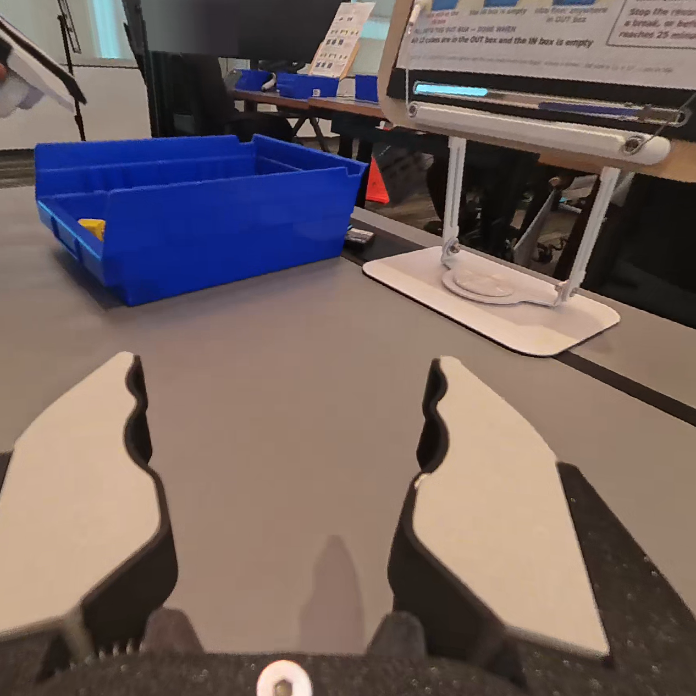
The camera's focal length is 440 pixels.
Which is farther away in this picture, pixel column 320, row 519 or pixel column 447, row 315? pixel column 447, row 315
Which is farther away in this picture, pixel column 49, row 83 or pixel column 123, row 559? pixel column 49, row 83
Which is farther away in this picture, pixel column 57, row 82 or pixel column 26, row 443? pixel column 57, row 82
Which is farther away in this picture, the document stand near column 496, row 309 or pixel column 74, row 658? the document stand near column 496, row 309
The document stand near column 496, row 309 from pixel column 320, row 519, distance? 12.3 inches
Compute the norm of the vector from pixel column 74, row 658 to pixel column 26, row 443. 1.7 inches
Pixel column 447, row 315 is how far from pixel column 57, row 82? 16.1 inches
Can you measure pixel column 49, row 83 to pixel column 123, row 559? 18.4 inches
